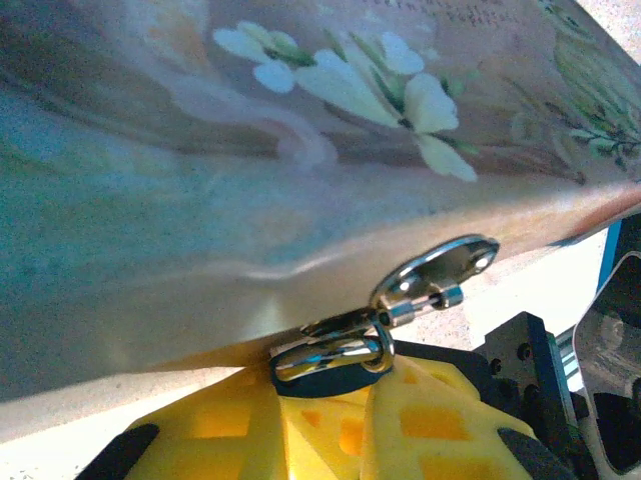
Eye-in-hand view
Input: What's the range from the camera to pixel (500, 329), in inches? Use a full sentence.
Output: Pixel (500, 329) lies at roughly 6.2 in from the camera.
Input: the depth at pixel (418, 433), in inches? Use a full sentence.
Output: Pixel (418, 433) appears at a camera distance of 2.4 in.
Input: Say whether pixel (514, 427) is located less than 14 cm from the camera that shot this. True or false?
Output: True.
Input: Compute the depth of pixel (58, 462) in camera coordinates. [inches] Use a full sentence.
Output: The camera sees pixel (58, 462) at a depth of 8.1 in.
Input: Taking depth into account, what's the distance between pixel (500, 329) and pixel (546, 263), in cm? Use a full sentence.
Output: The 3D distance between pixel (500, 329) and pixel (546, 263) comes to 34.3 cm.
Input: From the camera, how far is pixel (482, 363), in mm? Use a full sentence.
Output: Pixel (482, 363) appears at a camera distance of 132 mm.
